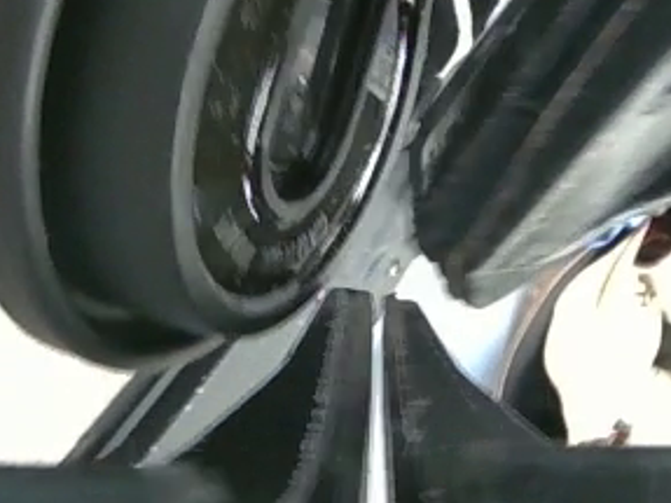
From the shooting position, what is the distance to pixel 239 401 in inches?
3.77

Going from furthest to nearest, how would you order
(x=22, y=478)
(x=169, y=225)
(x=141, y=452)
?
(x=141, y=452)
(x=169, y=225)
(x=22, y=478)

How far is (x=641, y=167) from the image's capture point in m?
0.127

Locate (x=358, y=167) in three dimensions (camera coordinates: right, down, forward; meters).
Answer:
(0.004, -0.014, 0.146)

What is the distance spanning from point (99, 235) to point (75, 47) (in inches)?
0.81

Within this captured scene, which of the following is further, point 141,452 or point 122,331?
point 141,452

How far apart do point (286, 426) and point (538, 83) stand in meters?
0.056

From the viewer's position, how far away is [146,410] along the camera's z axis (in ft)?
1.110

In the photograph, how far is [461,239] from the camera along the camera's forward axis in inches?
4.84

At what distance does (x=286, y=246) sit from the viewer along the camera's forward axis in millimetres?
132

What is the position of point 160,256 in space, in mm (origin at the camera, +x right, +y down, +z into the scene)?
(-19, 0, 103)

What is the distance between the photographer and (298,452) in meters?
0.082

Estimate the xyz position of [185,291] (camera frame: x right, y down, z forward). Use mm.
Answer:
(-17, 4, 108)

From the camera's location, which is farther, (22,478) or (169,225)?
(169,225)

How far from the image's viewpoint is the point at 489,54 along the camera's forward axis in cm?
12.4

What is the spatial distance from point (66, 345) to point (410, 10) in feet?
0.232

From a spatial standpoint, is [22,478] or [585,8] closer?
[22,478]

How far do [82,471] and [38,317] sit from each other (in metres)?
0.074

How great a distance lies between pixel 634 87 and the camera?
0.355 feet

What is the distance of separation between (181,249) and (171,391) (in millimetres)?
254

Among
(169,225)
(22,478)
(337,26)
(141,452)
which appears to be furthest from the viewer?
(141,452)

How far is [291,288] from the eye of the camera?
0.444 ft
